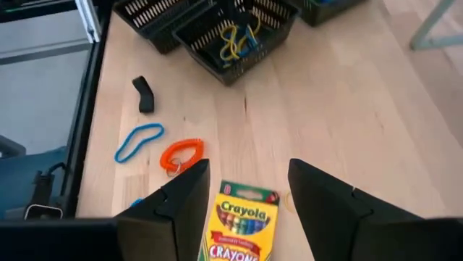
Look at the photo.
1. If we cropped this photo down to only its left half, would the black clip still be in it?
yes
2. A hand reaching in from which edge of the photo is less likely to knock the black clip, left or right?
right
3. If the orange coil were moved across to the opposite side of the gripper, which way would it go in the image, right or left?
right
